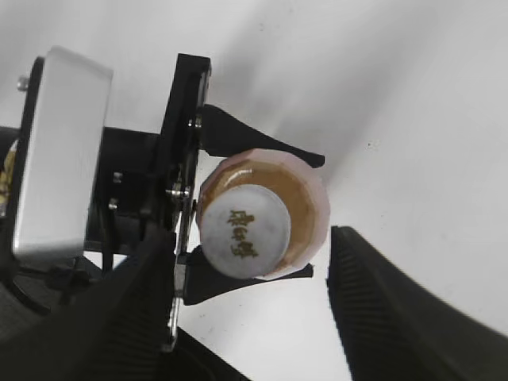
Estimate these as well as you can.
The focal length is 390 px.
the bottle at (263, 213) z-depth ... 0.12 m.
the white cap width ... 0.03 m.
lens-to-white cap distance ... 0.12 m.
